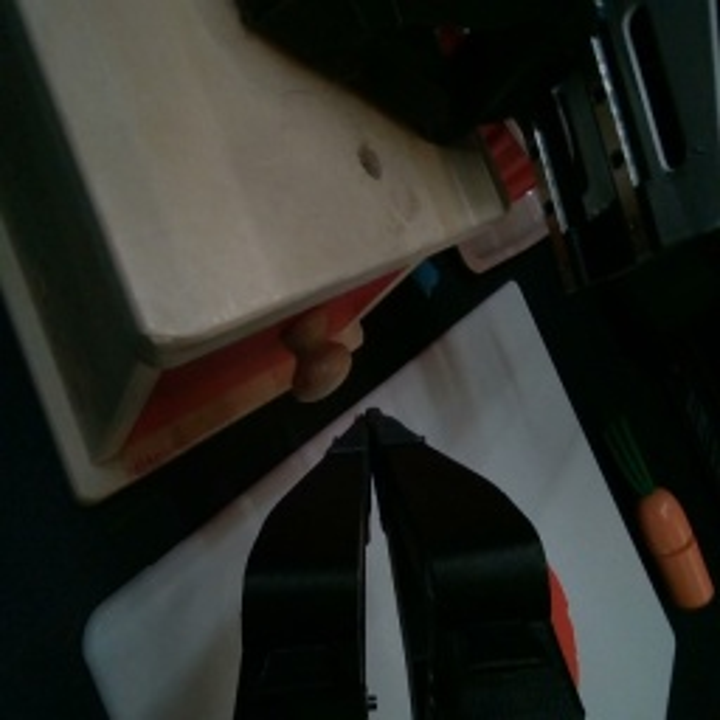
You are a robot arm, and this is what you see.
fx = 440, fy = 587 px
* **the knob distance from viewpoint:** 16.7 cm
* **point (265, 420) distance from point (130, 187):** 12.1 cm
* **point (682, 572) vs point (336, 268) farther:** point (682, 572)
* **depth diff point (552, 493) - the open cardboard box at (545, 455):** not in this picture
